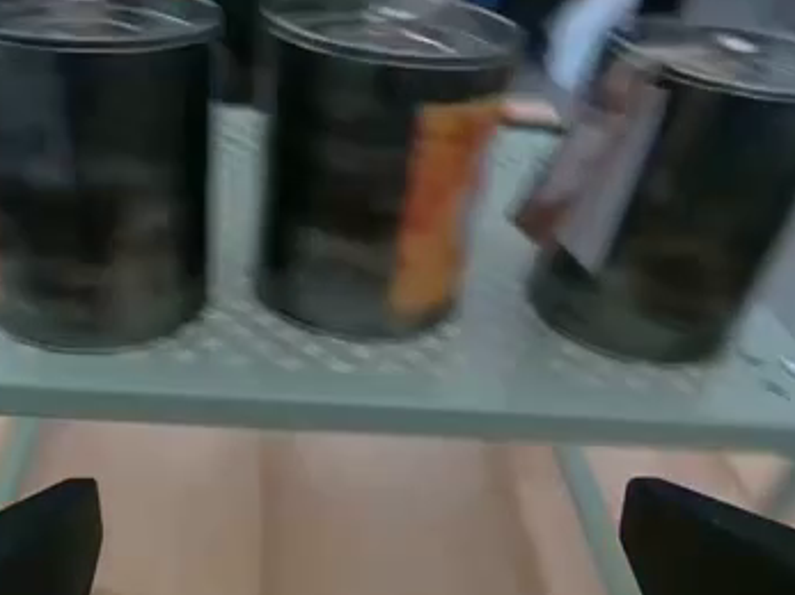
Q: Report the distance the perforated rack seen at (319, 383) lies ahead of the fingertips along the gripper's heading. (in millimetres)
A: 120 mm
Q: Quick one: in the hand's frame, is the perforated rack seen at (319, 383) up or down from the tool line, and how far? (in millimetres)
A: down by 21 mm
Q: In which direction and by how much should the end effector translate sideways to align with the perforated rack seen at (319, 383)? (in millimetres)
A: left by 5 mm
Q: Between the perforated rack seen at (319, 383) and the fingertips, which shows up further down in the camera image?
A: the fingertips
